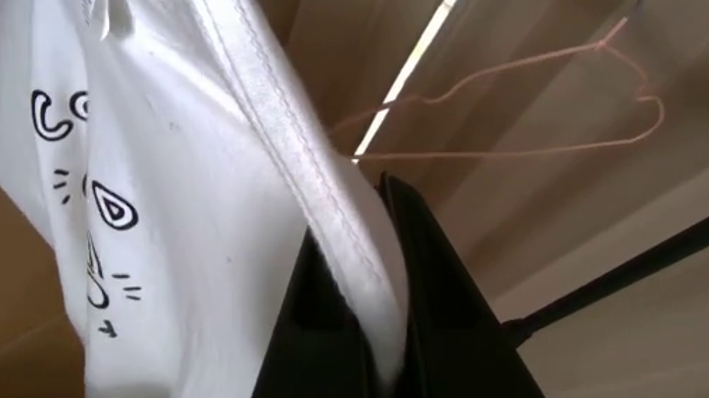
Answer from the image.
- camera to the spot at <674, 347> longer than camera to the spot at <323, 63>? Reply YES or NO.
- NO
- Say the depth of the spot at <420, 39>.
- 752 mm
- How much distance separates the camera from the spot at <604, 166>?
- 668 mm
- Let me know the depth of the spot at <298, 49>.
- 976 mm
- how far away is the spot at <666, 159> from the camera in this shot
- 597 mm
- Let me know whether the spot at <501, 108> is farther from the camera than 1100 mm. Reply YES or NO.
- NO
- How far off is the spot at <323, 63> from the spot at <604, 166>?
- 567 mm
